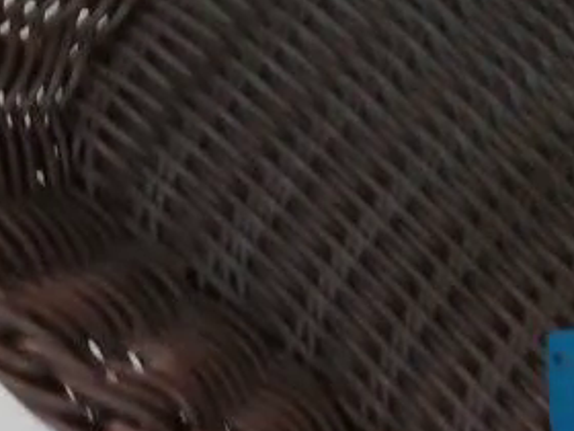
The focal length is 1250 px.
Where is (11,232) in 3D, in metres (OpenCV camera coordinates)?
(-0.058, 0.004, 0.271)

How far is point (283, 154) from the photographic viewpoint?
0.977 feet

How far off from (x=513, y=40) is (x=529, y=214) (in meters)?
0.042

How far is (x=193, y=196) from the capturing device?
30.0 cm

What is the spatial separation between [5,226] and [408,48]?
10.2 centimetres

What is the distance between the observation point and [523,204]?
29.0 centimetres

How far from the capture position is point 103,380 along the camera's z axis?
0.247 meters

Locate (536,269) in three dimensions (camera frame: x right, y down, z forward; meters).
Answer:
(0.058, 0.013, 0.287)

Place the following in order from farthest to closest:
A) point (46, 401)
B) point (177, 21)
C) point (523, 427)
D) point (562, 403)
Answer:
point (177, 21), point (523, 427), point (46, 401), point (562, 403)

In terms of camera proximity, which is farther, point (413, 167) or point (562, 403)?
point (413, 167)

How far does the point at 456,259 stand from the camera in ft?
0.951

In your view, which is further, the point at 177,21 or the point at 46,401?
the point at 177,21

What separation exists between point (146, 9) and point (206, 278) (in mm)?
67

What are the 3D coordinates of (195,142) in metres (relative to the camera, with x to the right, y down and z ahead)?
(-0.022, -0.017, 0.300)

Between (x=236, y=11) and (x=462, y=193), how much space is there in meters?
0.071

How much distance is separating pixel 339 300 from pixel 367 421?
29 millimetres

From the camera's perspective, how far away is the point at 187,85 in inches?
11.94

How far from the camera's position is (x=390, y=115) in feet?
0.973

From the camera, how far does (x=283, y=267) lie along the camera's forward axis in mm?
295

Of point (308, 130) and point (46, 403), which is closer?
point (46, 403)

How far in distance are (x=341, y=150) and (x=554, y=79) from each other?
0.054 metres

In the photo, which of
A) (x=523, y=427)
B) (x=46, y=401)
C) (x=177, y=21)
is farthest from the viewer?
(x=177, y=21)

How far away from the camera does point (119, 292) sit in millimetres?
277
